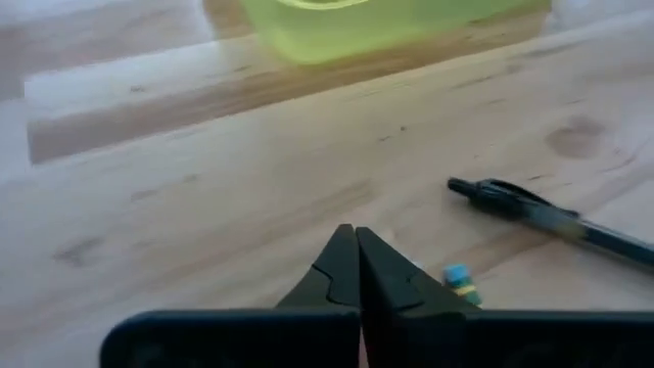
The camera's distance to pixel (186, 168) comes out to 12 cm.
Out of pixel (246, 280) and pixel (416, 293), closest to the camera is pixel (416, 293).
The camera's distance to pixel (82, 266) comes out to 10 cm.
The distance between the lens and pixel (482, 264) is 12 cm.
